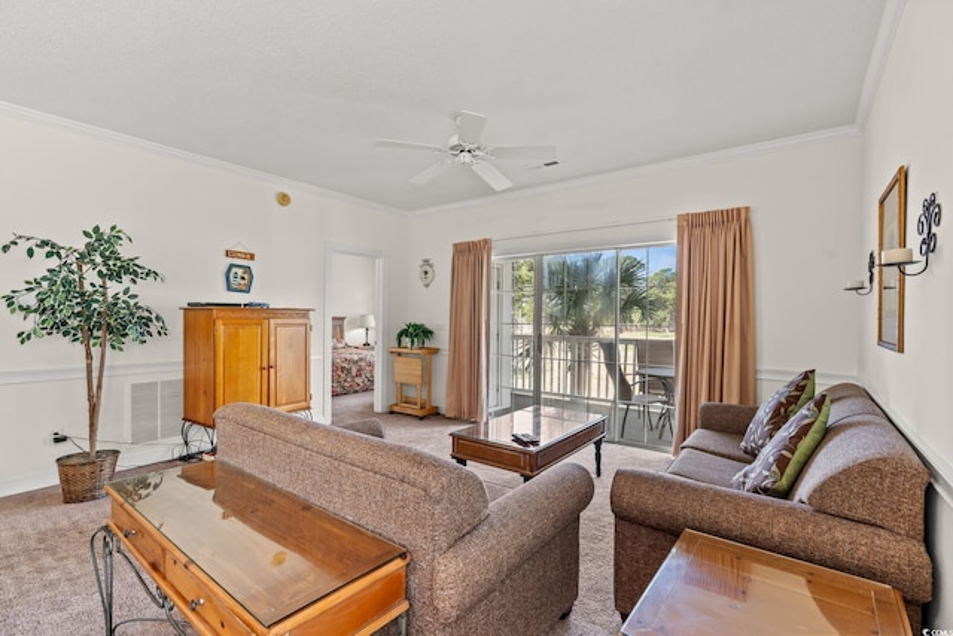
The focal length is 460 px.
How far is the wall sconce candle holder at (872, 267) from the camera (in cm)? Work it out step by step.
Opposite edges: (873, 250), (844, 291)
Physical size ≈ 32.0 cm
Size in pixels = √((873 − 844)² + (291 − 250)²) = 50 px
Depth = focal length × physical size ÷ size in pixels = 460 × 32.0 ÷ 50 = 294.4 cm
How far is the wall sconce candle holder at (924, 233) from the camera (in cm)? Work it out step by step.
Opposite edges: (937, 194), (877, 266)
Physical size ≈ 34.9 cm
Size in pixels = √((937 − 877)² + (266 − 194)²) = 94 px
Depth = focal length × physical size ÷ size in pixels = 460 × 34.9 ÷ 94 = 170.8 cm
